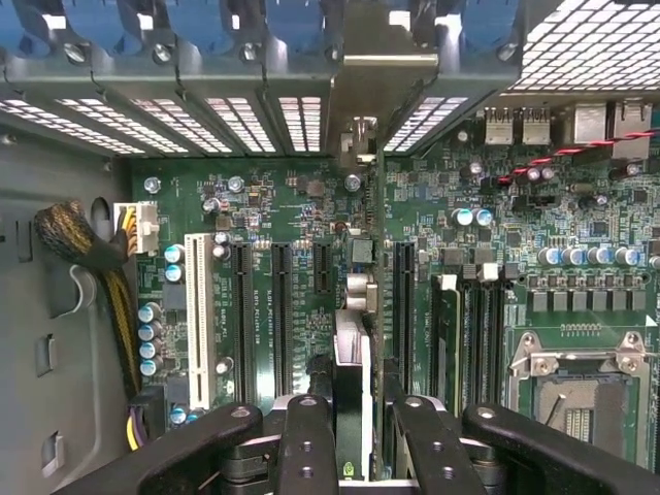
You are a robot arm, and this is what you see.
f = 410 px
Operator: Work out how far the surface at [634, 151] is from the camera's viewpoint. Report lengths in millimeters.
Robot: 179 millimeters or so.
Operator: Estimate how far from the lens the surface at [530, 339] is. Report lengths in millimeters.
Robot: Roughly 212 millimeters.
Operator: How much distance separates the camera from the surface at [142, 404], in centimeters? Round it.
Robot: Looks like 19 centimeters.
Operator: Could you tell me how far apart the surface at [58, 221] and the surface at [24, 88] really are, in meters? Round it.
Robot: Around 0.05 meters, point to point.
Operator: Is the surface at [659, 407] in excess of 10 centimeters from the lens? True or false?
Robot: true
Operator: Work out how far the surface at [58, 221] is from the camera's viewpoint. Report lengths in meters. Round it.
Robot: The surface at [58, 221] sits about 0.14 meters away.
